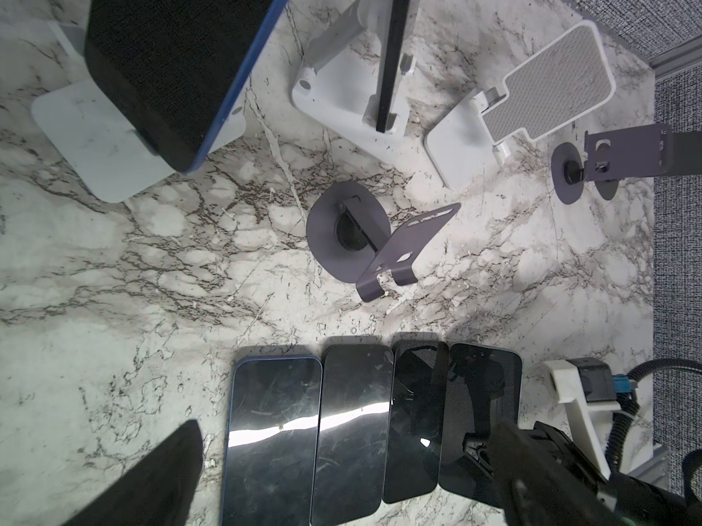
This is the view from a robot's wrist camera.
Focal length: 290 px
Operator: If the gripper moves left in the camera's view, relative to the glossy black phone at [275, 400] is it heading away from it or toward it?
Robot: Toward it.
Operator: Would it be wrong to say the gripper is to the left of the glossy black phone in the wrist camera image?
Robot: Yes.
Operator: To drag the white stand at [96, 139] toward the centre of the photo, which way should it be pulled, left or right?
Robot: Right.
